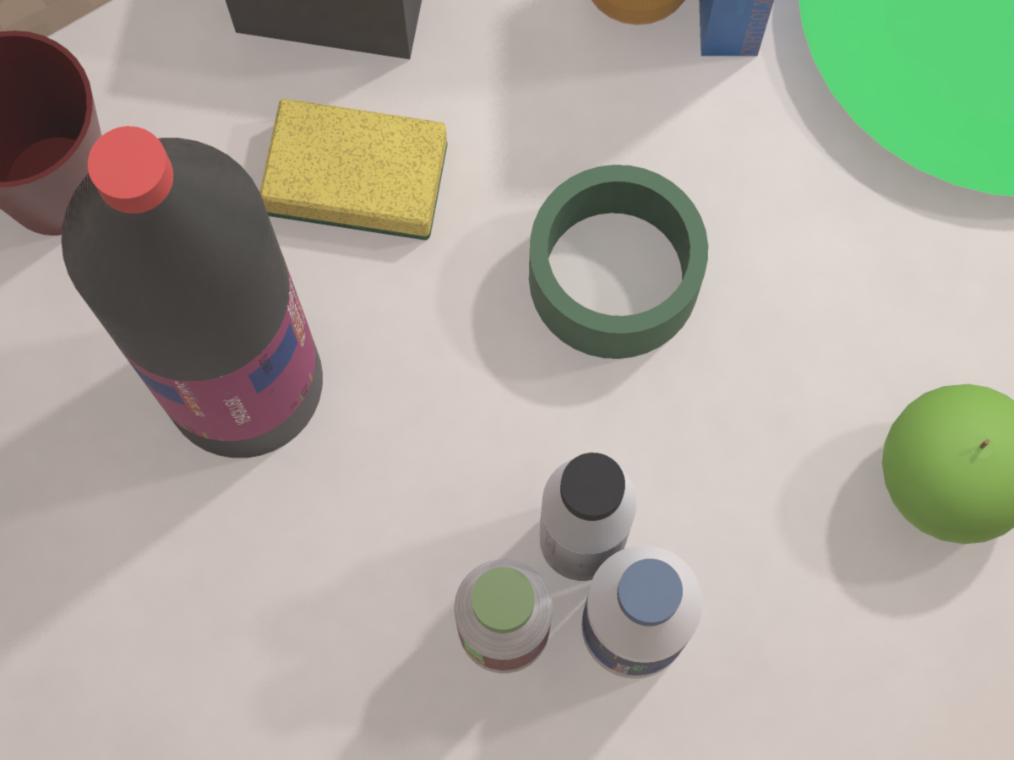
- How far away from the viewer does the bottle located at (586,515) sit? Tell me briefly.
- 0.836 metres, roughly.
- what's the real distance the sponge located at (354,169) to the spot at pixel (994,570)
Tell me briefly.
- Looks like 0.409 metres.
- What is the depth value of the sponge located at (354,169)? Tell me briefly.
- 0.997 metres, roughly.
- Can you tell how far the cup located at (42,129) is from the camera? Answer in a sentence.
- It's roughly 1.019 metres from the lens.
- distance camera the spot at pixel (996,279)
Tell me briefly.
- Around 1.009 metres.
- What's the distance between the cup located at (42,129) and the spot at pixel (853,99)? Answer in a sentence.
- My estimate is 0.456 metres.
